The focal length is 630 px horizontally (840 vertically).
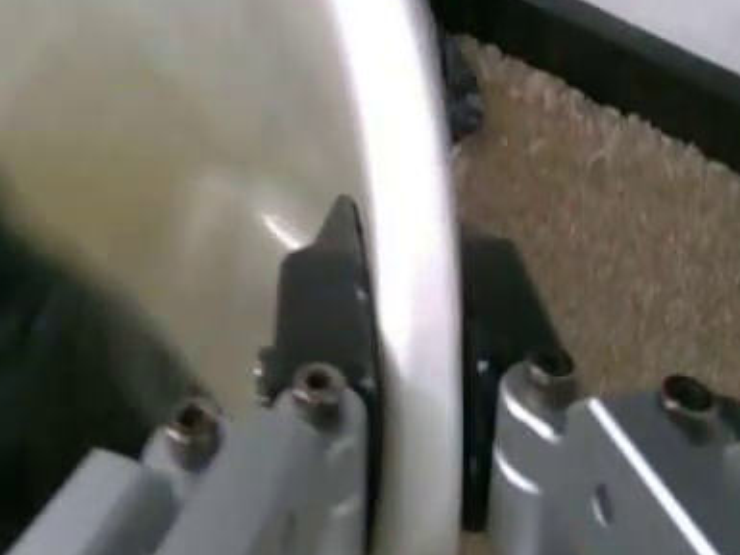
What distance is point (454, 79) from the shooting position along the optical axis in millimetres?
369

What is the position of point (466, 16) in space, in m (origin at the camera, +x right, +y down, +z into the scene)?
(0.055, -0.114, 0.362)

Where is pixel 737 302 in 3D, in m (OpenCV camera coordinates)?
(0.183, 0.009, 0.330)

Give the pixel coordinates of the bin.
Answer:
[362, 129]

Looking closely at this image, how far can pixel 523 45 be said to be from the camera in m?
0.355

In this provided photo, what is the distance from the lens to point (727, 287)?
33.2cm

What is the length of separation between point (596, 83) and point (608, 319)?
96 millimetres

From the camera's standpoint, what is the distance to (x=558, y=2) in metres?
0.321

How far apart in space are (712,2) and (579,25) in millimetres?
61

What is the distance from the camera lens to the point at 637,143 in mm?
350

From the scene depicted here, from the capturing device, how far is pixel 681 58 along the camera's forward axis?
0.308 meters

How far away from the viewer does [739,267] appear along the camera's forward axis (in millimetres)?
332

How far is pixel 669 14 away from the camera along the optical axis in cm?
29.5
